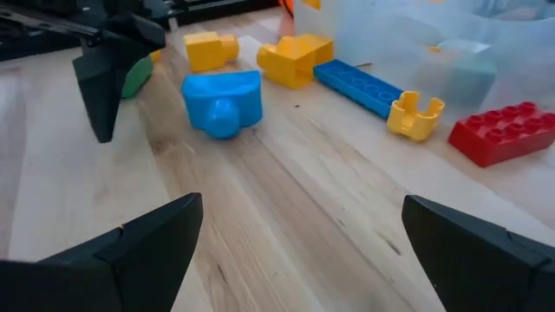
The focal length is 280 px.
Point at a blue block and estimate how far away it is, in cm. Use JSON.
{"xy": [224, 99], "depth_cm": 21.5}
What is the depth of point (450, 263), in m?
0.082
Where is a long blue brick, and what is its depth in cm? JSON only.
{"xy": [360, 85], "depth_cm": 25.6}
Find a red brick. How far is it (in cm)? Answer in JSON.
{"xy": [502, 131], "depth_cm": 18.4}
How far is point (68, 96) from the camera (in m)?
0.288
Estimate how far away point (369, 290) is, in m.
0.134
